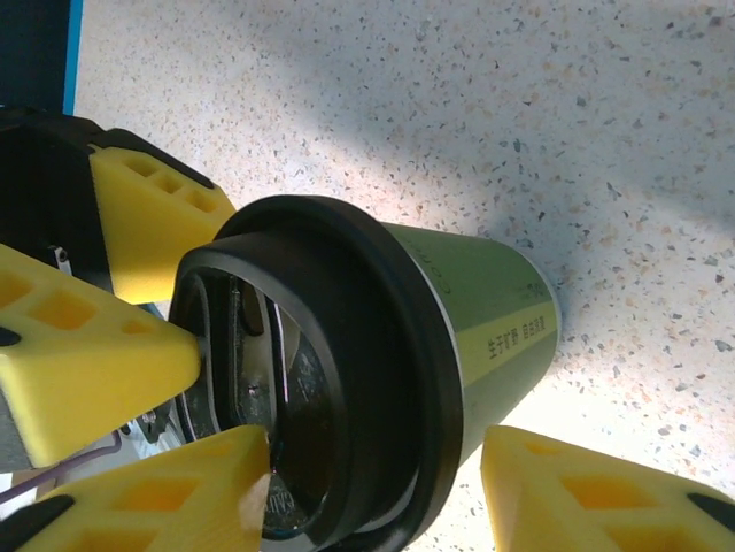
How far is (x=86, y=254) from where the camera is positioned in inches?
6.22

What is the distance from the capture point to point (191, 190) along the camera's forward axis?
5.97 inches

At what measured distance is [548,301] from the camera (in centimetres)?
15.9

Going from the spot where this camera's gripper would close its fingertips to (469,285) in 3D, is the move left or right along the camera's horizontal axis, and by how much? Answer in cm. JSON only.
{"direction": "right", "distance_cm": 2.3}

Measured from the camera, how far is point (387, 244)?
8.9 centimetres

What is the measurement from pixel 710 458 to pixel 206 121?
0.341 metres

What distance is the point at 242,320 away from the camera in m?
0.106

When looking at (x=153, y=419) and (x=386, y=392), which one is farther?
(x=153, y=419)

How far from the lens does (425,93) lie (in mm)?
202

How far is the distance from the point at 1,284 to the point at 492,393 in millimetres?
111

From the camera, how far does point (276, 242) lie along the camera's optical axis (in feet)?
0.299

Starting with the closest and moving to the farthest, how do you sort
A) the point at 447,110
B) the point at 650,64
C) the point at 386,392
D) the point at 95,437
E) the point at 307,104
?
the point at 386,392 → the point at 95,437 → the point at 650,64 → the point at 447,110 → the point at 307,104

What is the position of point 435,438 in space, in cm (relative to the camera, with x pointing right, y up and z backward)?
(1.2, -2.9, -8.1)

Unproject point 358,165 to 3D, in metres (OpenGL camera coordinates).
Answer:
(-0.005, 0.060, -0.232)

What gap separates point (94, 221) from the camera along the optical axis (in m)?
0.150

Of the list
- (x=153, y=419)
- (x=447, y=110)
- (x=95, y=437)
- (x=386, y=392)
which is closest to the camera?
(x=386, y=392)

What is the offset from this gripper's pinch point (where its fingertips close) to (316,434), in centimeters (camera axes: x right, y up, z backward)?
(-1.2, 0.4, 0.4)

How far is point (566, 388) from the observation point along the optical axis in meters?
0.171

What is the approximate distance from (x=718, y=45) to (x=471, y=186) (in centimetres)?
8.9

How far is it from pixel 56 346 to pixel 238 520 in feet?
0.165

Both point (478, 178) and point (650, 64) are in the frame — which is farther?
point (478, 178)

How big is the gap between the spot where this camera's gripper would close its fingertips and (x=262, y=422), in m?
0.030

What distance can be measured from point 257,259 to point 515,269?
0.092m

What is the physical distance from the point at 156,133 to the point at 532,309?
1.183 feet

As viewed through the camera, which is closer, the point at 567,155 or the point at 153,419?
the point at 567,155

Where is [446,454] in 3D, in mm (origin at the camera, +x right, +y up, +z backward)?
(14, -32, -82)

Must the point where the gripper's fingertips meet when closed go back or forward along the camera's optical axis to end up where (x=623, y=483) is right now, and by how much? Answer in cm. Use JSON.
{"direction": "back", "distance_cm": 2.5}
